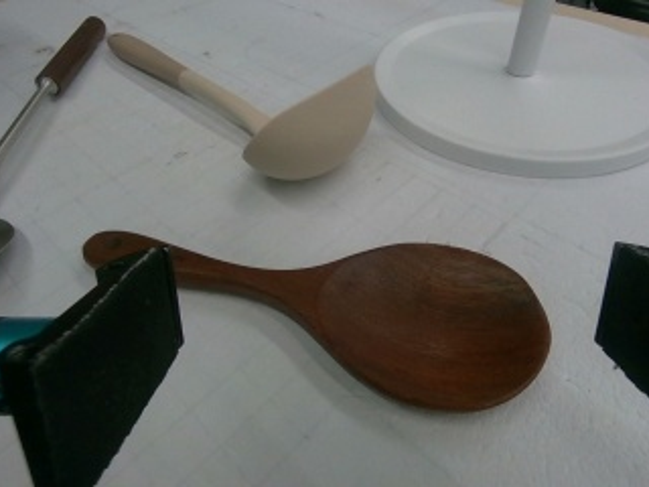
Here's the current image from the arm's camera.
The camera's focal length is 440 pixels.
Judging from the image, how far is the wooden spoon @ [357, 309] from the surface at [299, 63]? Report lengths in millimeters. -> 249 mm
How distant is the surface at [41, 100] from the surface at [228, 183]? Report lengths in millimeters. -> 175 mm
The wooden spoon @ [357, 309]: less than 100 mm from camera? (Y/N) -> N
